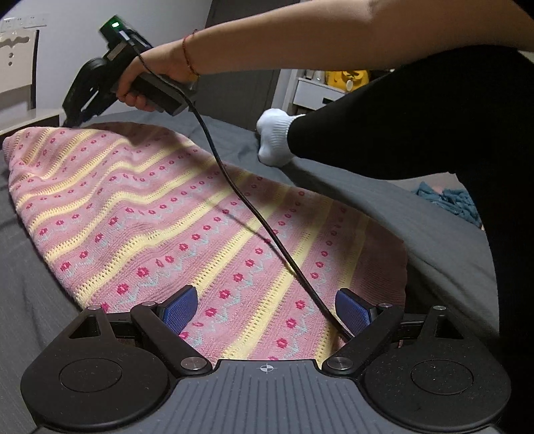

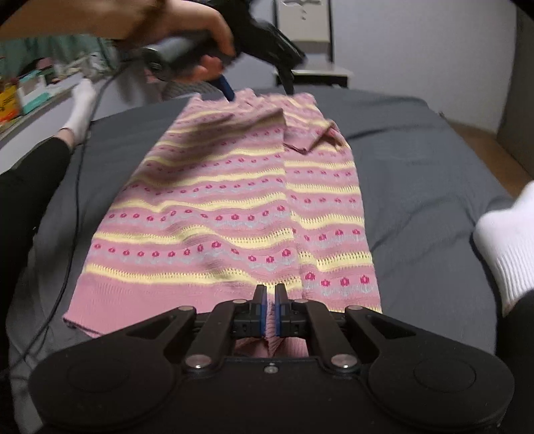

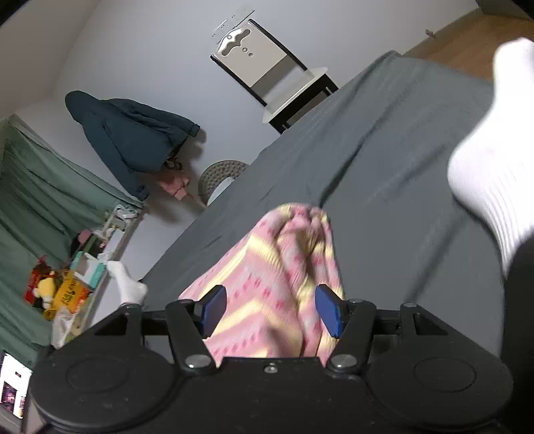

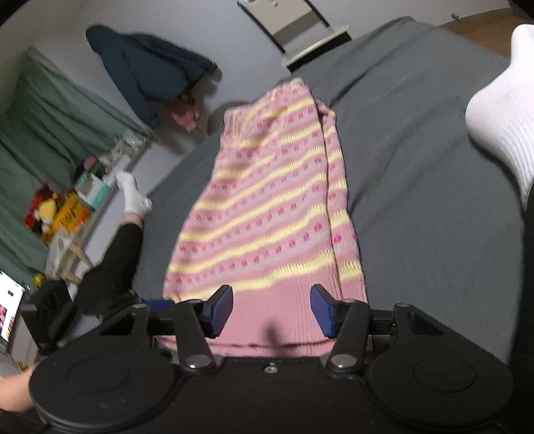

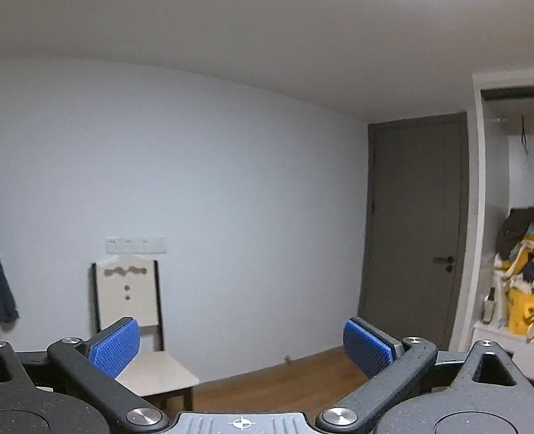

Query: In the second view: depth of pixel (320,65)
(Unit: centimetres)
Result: 114.7
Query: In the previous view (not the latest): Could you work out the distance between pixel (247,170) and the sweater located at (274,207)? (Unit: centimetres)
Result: 9.9
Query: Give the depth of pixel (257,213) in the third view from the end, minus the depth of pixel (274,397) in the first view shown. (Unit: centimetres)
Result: 34.5
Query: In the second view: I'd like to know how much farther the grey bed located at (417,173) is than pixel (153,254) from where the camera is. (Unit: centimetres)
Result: 6.0
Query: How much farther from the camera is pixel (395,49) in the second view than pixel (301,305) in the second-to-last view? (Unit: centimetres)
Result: 101.7
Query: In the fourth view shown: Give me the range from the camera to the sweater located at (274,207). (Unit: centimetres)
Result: 25.0
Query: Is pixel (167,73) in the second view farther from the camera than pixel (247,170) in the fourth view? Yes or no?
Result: No
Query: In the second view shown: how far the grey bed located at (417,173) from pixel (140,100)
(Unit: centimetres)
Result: 181.1
